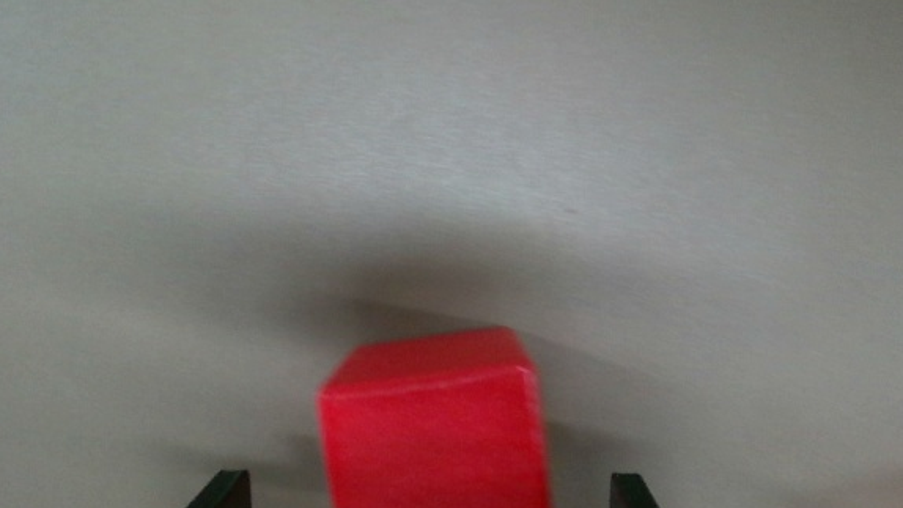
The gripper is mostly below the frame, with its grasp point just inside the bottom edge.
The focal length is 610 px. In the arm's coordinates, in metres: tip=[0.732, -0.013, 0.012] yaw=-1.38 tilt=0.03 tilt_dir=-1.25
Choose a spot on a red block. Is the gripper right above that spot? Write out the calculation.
Red block: at (431, 427)
Where the gripper would land: (432, 487)
Error right in the picture ≈ 0.001 m
Error up in the picture ≈ 0.025 m
Picture right, in the arm's axes = (cos(yaw), sin(yaw)) = (cos(-1.38), sin(-1.38)) = (0.190, -0.982)
Picture up, in the arm's axes = (-sin(yaw), cos(yaw)) = (0.982, 0.190)
Move = error right × picture right + error up × picture up = 0.001 × (0.190, -0.982) + 0.025 × (0.982, 0.190) = (0.025, 0.004) m
Target = tip + move = (0.732, -0.013) + (0.025, 0.004) = (0.757, -0.009) m
Length of the move = √(0.025² + 0.004²) = 0.025 m
Lined up (within 0.02 m)? 0.025 ≥ 0.02, so no
